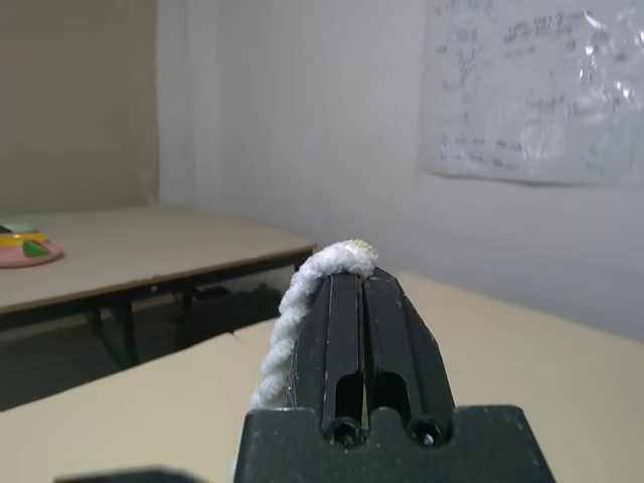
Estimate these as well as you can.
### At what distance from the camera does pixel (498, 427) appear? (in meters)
That's 0.066 m.

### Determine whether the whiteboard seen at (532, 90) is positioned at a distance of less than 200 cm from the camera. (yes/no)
yes

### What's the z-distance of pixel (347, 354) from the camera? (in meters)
Estimated at 0.084 m.

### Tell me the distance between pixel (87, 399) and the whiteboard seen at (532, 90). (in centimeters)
About 123.8 cm.

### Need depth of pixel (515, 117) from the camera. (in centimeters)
Pixel (515, 117) sits about 112.9 cm away.

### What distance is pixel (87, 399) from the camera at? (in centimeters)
I'd estimate 56.2 cm.

